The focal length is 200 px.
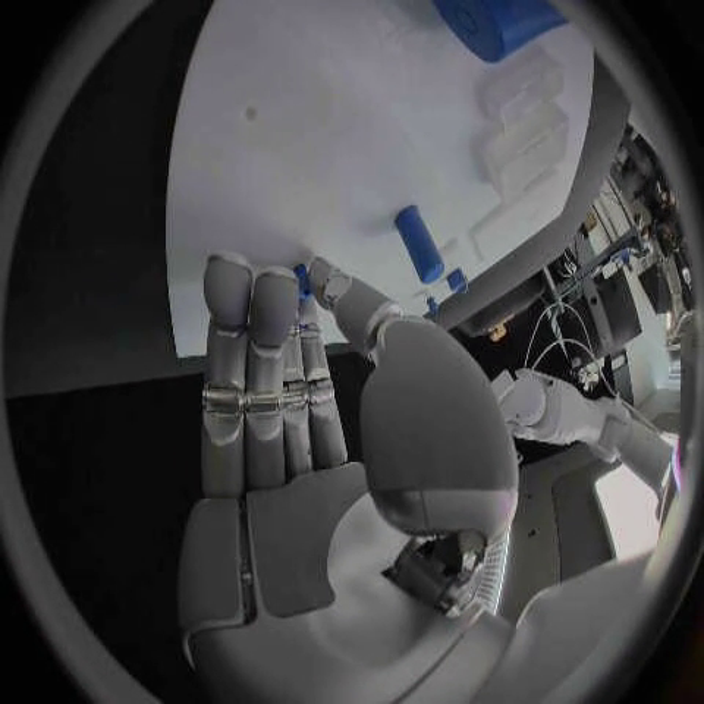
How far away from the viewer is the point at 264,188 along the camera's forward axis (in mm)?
80

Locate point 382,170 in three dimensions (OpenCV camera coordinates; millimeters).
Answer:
(21, -83, 94)

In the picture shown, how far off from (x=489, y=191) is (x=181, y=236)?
22.6 centimetres

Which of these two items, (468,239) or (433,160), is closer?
(433,160)

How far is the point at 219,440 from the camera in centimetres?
7.0

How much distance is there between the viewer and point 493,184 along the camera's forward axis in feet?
0.377

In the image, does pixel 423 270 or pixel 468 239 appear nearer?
pixel 423 270

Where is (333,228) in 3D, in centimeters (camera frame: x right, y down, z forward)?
(-0.8, -6.6, 12.2)

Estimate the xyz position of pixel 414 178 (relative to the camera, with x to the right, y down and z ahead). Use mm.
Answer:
(44, -89, 103)

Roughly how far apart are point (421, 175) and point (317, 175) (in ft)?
0.223

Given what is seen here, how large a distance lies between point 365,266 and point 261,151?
121 mm

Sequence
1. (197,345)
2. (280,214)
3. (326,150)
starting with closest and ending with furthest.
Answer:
(326,150)
(280,214)
(197,345)

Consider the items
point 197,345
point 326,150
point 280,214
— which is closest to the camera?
point 326,150

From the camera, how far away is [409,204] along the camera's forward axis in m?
0.122

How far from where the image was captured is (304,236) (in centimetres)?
11.9

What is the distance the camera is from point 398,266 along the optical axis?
18.8 centimetres

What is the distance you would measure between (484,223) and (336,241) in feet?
0.523

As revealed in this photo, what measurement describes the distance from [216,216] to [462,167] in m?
0.157

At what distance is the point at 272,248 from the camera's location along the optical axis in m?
0.115

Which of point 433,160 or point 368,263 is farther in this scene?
point 368,263

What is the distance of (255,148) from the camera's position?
6.2cm

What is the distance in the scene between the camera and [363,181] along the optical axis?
9.7cm

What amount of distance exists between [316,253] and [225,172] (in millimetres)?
79
